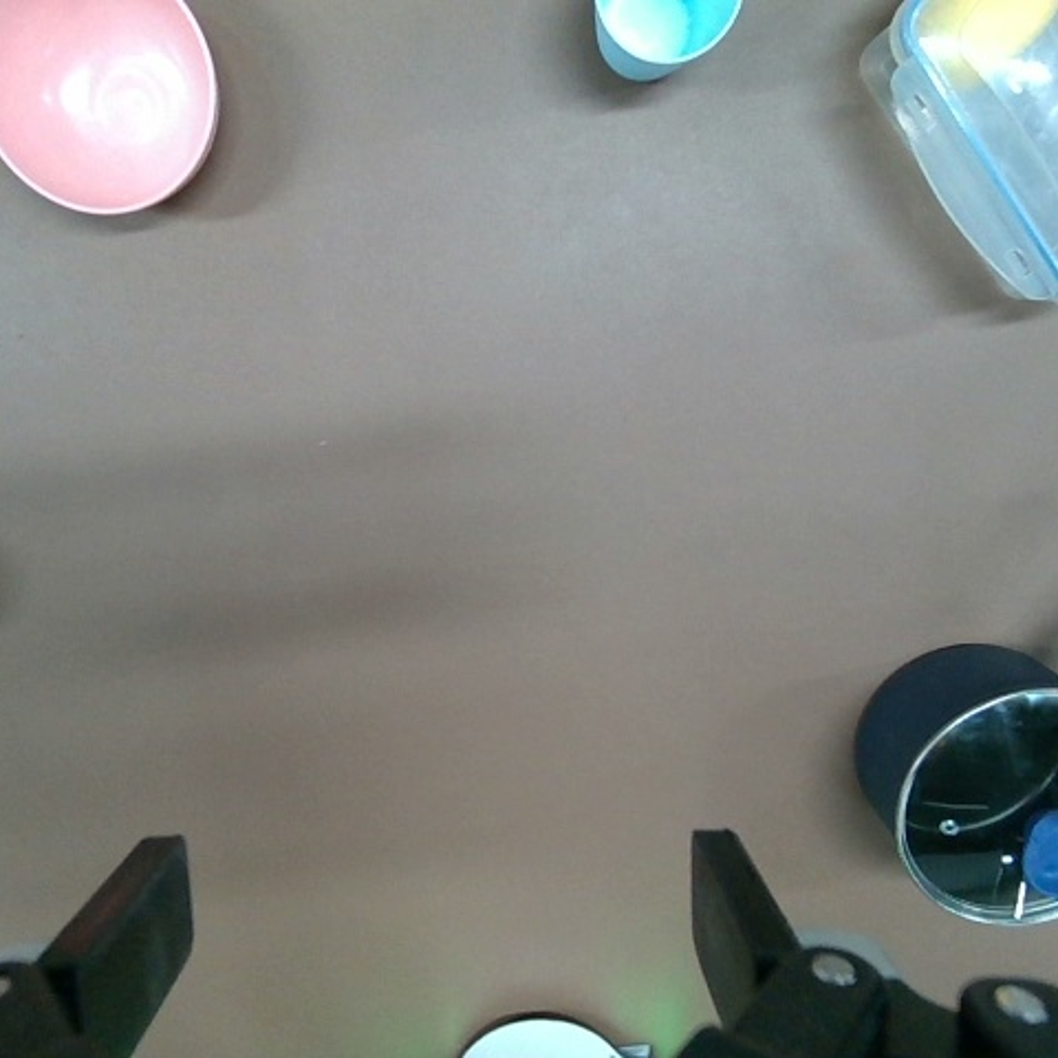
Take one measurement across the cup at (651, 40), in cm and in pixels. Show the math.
Physical size ≈ 6.8 cm
Endpoints: (598, 40), (719, 40)
Apparent size = 719 − 598 = 121 px
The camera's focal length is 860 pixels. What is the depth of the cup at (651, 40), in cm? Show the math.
Distance = focal length × physical size / apparent size = 860 × 6.8 / 121 = 48.3 cm
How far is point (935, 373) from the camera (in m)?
0.552
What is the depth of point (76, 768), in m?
0.636
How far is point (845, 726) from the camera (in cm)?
62.0
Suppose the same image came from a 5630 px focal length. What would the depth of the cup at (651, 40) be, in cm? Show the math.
Distance = focal length × physical size / apparent size = 5630 × 6.8 / 121 = 316.4 cm
